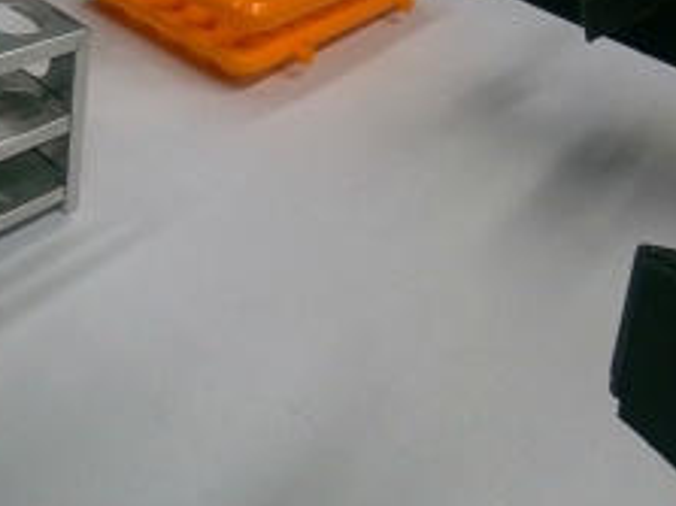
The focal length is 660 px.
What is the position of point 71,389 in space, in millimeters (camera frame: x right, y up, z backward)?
(-78, -40, -185)

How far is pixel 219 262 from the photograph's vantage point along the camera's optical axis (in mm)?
242

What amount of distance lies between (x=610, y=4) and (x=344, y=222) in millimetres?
188

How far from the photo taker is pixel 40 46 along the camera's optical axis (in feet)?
0.584

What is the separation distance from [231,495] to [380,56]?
0.302 m

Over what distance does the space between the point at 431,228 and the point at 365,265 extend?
1.80 inches

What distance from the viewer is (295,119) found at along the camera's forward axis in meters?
0.330

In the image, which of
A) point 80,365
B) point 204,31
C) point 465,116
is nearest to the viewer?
point 80,365

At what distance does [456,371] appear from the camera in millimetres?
244

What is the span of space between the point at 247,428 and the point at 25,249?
0.098 m

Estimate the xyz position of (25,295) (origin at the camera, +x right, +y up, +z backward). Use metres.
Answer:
(-0.101, -0.014, -0.202)

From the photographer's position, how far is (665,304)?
0.269 feet

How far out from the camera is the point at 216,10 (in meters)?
0.304

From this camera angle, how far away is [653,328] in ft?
0.275

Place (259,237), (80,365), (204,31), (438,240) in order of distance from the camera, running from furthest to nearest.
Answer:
(204,31)
(438,240)
(259,237)
(80,365)

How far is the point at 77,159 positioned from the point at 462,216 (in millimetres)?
175

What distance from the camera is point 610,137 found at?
1.378 feet

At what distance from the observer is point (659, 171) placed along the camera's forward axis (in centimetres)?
40.7

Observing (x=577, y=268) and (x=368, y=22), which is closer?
(x=577, y=268)

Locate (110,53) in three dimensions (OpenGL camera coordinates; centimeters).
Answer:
(-11.7, 10.3, -32.2)

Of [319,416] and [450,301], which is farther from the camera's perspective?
[450,301]

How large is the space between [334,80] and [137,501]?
0.868ft

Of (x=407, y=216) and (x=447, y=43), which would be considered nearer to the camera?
(x=407, y=216)
